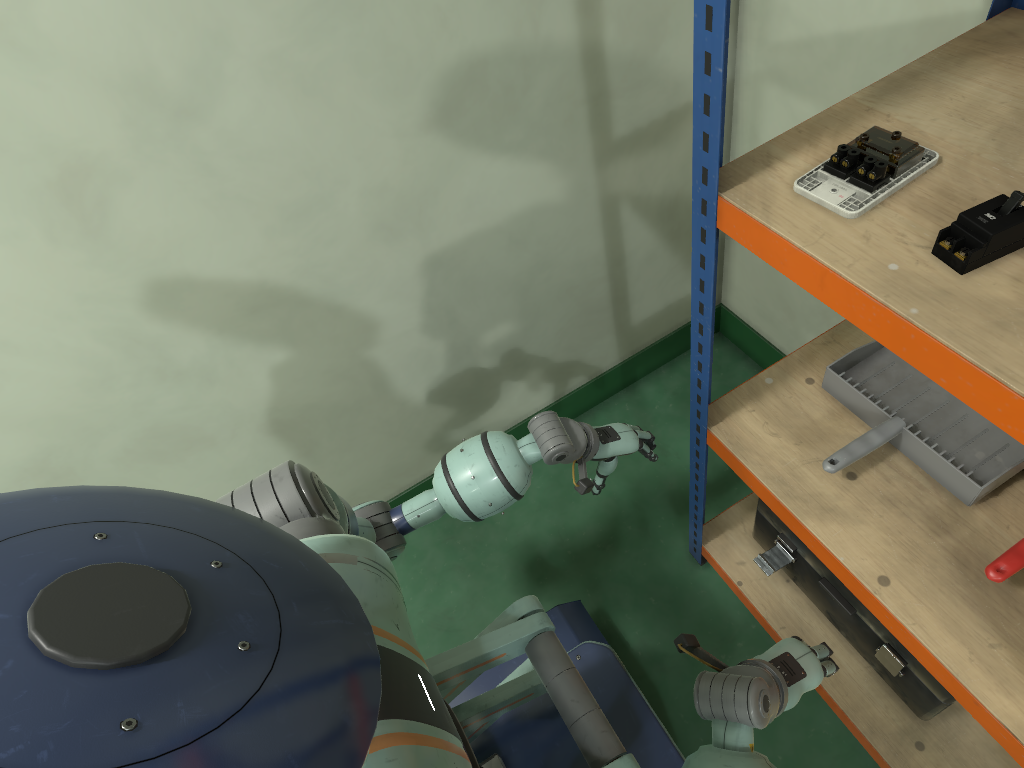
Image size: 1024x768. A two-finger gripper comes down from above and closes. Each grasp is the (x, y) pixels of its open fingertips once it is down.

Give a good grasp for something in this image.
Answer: [[833, 149], [899, 195]]

